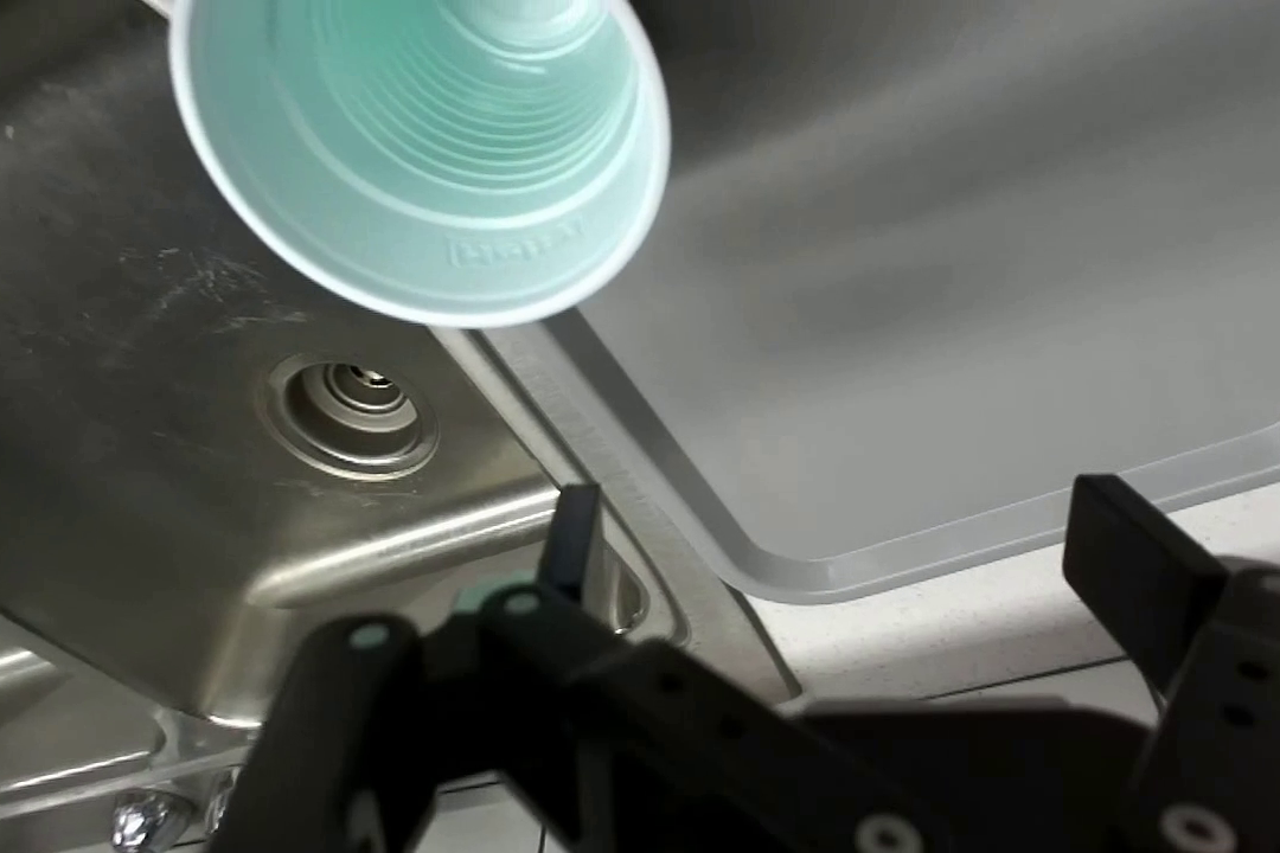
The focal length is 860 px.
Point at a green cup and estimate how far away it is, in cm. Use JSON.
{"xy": [430, 134], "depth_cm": 22.8}
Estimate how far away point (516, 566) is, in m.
0.61
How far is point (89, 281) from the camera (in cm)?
49.3
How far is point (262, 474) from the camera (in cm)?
60.6
